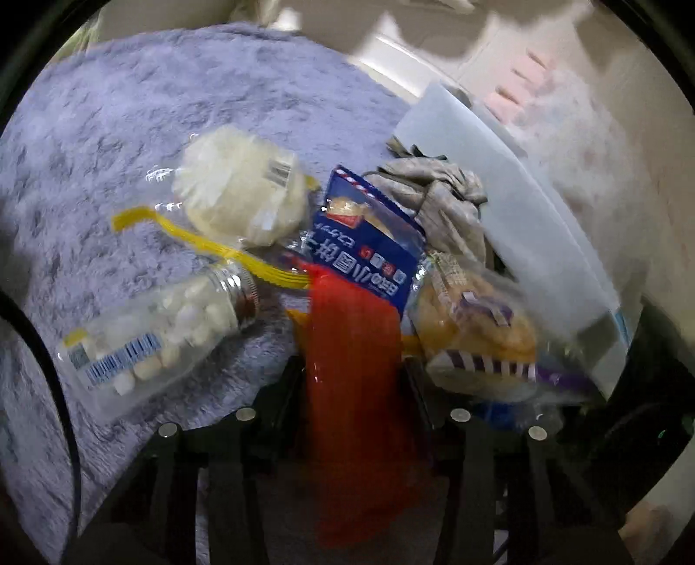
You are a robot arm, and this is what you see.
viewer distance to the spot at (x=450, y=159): 17.7 centimeters
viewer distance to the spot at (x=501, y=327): 12.1 centimeters
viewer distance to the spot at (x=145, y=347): 6.4 centimeters
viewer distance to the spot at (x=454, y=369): 11.4 centimeters
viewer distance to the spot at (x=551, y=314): 17.0 centimeters
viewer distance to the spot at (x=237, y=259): 10.5 centimeters
